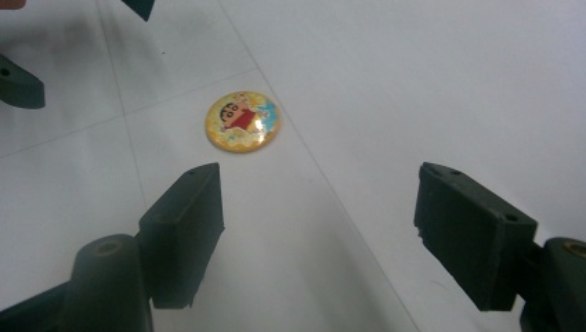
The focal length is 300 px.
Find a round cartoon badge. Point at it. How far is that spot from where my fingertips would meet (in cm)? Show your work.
Where the fingertips would meet: pixel (316, 183), depth ≈ 11.2 cm
Round cartoon badge: pixel (242, 119), depth ≈ 17.6 cm
Ahead = object depth - fingertip depth = 17.6 - 11.2 = 6.4 cm
Right of the fingertips ≈ -3.8 cm
Down from the fingertips ≈ -3.3 cm
Total distance = √(ahead² + right² + down²) = √(6.4² + (-3.8)² + (-3.3)²) = 8.1 cm
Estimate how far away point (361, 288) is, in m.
0.133
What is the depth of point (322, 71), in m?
0.204
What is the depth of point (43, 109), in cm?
19.4
